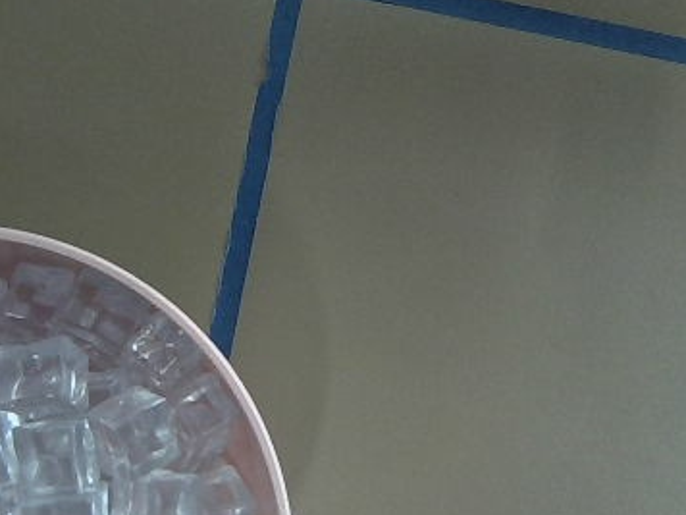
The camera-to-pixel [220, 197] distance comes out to 36.0 centimeters.
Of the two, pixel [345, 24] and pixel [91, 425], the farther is pixel [345, 24].
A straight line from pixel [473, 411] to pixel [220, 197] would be 13.5 centimeters long.
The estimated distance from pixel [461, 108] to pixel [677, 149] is 8.9 centimeters.
